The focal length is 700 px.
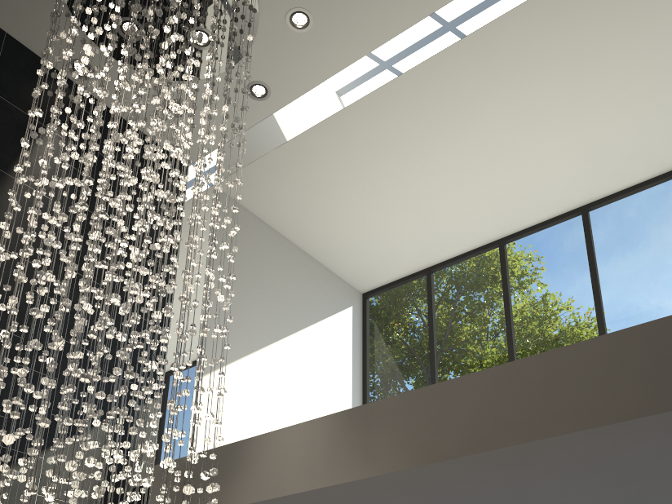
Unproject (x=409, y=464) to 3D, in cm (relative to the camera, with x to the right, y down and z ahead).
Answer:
(43, 123, 399)

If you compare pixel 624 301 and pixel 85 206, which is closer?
pixel 85 206

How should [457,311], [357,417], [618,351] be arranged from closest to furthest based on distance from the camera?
[618,351]
[357,417]
[457,311]

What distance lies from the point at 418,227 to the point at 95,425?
4.73m

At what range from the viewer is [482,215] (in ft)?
23.3

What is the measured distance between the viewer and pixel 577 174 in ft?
21.7

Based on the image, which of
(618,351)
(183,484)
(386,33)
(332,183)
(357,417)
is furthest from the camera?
(332,183)

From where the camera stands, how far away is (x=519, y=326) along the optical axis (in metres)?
6.75

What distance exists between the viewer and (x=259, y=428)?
6.07 metres

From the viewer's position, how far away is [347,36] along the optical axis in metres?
5.54

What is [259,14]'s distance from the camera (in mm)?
5419

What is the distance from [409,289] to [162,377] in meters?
4.12

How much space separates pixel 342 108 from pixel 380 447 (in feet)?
10.1

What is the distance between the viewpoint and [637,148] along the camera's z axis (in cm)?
633

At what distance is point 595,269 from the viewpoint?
21.4 feet

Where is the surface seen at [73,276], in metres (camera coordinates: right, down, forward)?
(-1.25, 0.12, 3.47)

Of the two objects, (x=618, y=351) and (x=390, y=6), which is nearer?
(x=618, y=351)

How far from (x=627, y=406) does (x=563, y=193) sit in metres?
3.75

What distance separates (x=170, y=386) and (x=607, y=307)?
3.85 metres

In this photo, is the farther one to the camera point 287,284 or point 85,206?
point 287,284

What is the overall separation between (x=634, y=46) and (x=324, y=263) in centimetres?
363

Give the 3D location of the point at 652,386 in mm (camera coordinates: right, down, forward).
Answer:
(1550, 638, 3336)

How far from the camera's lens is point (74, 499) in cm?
315
